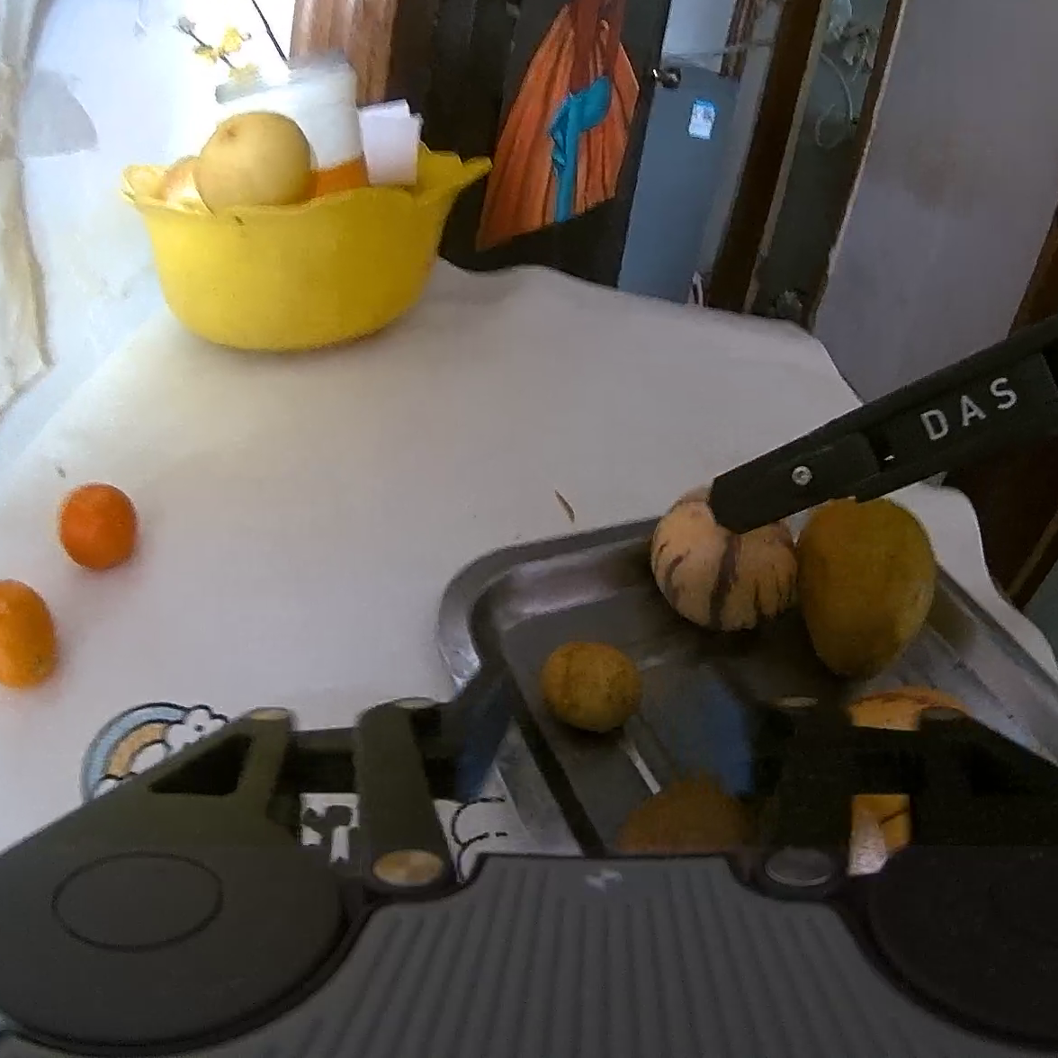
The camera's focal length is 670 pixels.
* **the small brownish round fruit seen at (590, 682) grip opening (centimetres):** 2.8
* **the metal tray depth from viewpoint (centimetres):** 22.1
